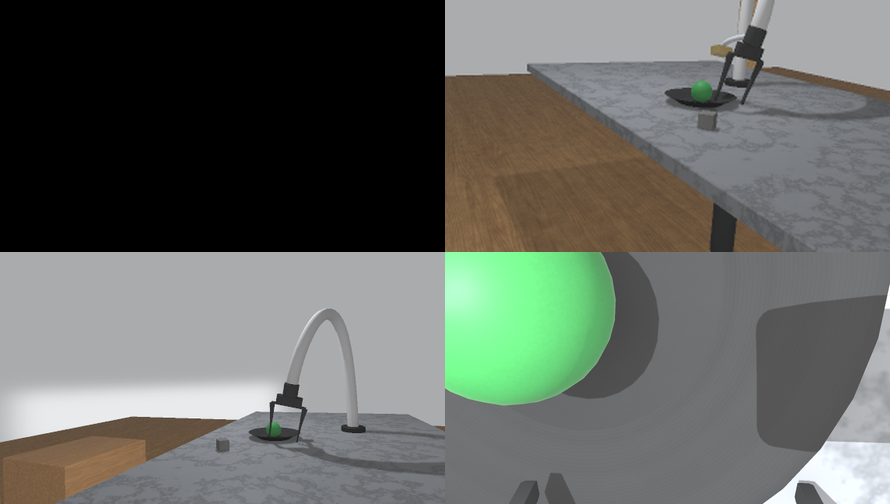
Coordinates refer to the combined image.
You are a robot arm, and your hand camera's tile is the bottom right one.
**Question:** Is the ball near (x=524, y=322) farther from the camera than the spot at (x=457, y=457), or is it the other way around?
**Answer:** the spot at (x=457, y=457)

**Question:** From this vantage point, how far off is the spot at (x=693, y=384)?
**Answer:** about 12.3 centimeters

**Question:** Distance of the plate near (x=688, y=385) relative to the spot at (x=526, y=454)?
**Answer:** about 7.0 centimeters

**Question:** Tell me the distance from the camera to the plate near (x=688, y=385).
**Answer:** about 12.4 centimeters

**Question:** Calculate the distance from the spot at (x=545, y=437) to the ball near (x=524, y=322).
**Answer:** about 7.5 centimeters

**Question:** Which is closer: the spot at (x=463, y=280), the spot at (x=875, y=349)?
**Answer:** the spot at (x=463, y=280)

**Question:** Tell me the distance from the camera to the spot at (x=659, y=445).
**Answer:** about 12.8 centimeters

